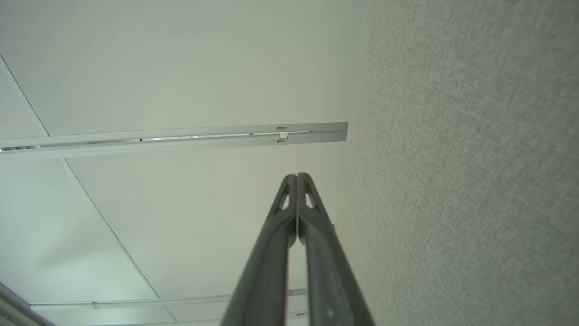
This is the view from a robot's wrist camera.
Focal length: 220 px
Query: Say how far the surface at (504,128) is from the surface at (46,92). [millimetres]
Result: About 1023 millimetres
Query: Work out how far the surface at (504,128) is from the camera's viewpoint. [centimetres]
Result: About 12.3 centimetres
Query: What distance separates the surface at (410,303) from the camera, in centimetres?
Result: About 21.7 centimetres
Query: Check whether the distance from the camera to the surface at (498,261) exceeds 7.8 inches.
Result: Nope
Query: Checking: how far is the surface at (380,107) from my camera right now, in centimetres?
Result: About 26.7 centimetres
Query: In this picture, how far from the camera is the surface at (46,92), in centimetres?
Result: About 64.1 centimetres
